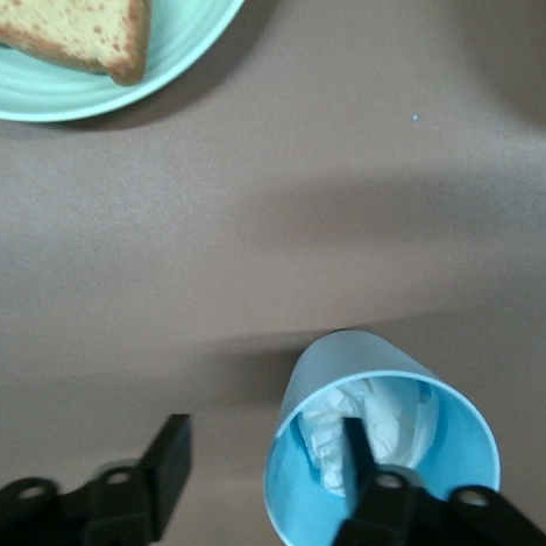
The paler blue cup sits 0.028 meters from the gripper's fingertips.
